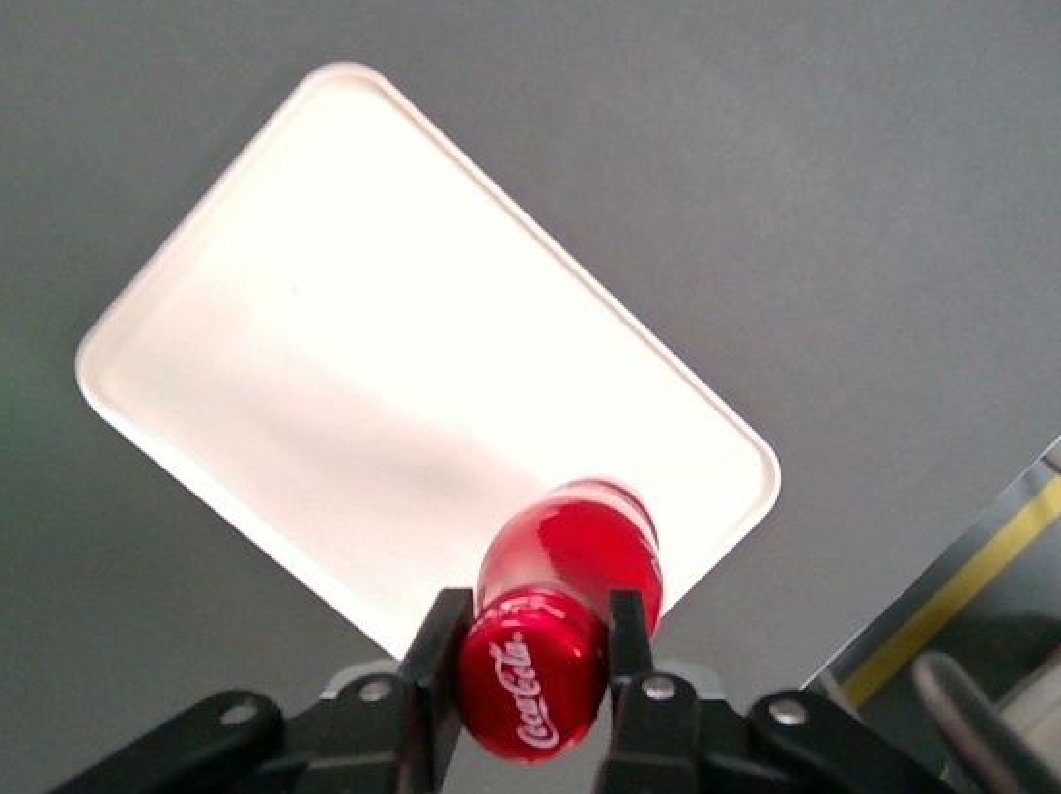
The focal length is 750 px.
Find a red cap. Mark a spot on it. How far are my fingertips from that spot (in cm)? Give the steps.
Where the fingertips would meet: at (528, 629), depth ~ 15.5 cm
Red cap: at (530, 690), depth ~ 13.4 cm
Forward = object depth - fingertip depth = 13.4 - 15.5 = -2.1 cm
Right of the fingertips ~ 0.2 cm
Down from the fingertips ~ 0.4 cm
Straight-line distance = sqrt(forward**2 + right**2 + down**2) = sqrt((-2.1)**2 + 0.2**2 + 0.4**2) = 2.1 cm
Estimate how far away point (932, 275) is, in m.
0.457
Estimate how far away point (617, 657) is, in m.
0.121
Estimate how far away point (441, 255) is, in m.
0.439
